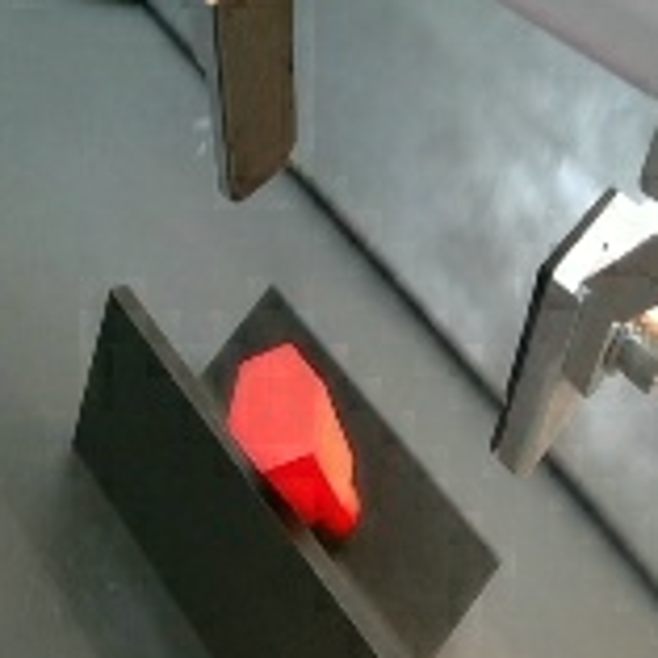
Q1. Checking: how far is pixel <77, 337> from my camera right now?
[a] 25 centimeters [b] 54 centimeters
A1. a

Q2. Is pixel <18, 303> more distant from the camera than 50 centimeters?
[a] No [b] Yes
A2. a

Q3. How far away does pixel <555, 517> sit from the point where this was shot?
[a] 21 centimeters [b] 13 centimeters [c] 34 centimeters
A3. c

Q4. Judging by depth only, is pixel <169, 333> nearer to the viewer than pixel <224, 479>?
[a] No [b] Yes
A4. a

